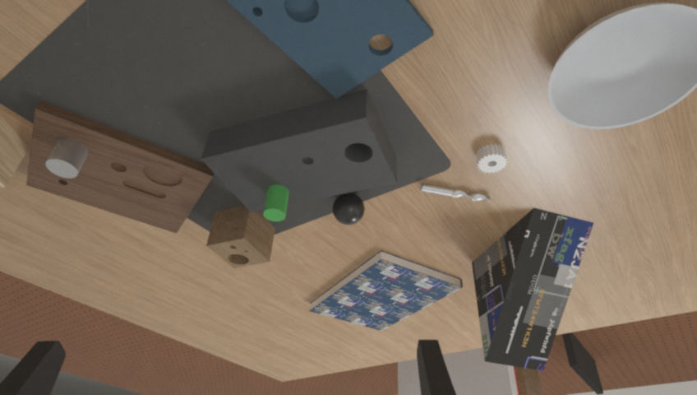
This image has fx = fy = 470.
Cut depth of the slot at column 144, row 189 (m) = 0.003
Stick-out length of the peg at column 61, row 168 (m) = 0.030
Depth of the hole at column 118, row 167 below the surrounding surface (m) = 0.005
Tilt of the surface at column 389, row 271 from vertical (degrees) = 90
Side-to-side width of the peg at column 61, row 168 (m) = 0.031
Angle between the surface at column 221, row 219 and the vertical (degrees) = 0
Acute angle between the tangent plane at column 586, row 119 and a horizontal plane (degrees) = 64
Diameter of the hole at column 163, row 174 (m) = 0.045
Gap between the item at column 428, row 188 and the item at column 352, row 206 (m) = 0.070
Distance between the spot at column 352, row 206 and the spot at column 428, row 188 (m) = 0.093
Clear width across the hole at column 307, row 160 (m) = 0.012
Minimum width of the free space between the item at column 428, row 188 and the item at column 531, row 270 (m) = 0.065
